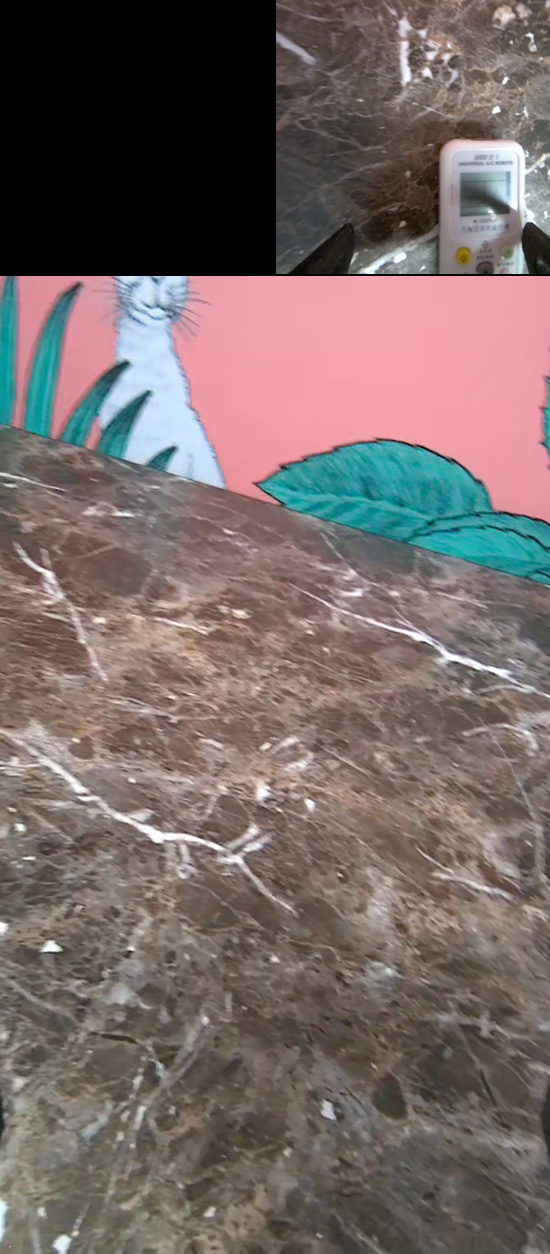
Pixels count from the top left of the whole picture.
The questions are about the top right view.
[request] Should the hand be moved left or right to match up with the remote control @ (481, 198)?
[A] left
[B] right
[reply] [B] right
[request] How far is the remote control @ (481, 198) from where the picture was taken?
[A] 96 millimetres
[B] 196 millimetres
[C] 47 millimetres
[reply] [A] 96 millimetres
[request] Does the robot need to move its hand up or down, as its camera sees things, to point at the remote control @ (481, 198)?
[A] down
[B] up
[reply] [B] up
